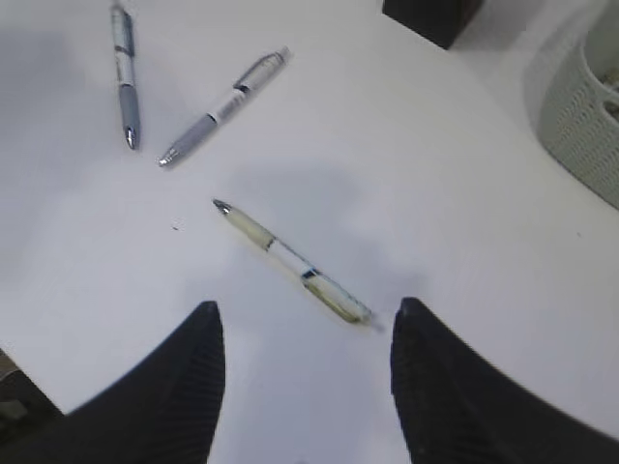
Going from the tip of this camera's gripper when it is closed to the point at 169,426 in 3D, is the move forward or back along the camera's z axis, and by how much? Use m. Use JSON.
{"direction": "back", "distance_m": 0.045}

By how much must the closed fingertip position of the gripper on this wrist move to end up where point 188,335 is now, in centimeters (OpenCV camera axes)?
(-2.4, -0.1, -2.5)

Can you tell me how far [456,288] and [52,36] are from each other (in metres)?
0.391

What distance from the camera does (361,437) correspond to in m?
0.301

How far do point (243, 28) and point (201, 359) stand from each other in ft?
1.259

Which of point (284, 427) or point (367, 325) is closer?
point (284, 427)

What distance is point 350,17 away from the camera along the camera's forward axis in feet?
1.430

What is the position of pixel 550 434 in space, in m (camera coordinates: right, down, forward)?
(0.033, 0.030, 0.065)

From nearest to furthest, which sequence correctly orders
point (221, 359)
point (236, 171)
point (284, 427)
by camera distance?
point (221, 359) < point (284, 427) < point (236, 171)

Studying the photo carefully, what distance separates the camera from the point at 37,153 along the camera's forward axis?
36.6 centimetres

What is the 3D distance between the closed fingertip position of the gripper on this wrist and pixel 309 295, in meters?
0.215

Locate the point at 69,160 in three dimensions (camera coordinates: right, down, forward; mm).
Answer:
(-184, -40, 364)

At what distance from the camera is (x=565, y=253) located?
0.357 m

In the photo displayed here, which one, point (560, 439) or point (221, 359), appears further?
point (221, 359)

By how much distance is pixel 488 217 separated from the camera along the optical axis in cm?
36.5

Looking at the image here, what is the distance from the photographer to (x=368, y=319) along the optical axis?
1.078 feet

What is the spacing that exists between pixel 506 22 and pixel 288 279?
317mm

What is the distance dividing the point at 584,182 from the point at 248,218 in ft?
0.869

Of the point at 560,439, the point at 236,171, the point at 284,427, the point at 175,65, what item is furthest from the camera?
the point at 175,65

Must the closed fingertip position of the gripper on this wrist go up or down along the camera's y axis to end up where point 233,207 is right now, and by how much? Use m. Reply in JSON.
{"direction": "up", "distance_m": 0.030}

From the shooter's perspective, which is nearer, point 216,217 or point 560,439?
point 560,439

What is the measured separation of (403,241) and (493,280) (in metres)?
0.070

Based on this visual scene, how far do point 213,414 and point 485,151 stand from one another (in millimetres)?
341

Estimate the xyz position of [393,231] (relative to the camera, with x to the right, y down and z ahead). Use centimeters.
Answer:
(6.2, 1.4, 35.6)

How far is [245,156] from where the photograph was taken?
1.230ft

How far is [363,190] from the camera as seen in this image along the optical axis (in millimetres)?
368

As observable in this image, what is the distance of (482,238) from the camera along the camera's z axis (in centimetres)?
35.8
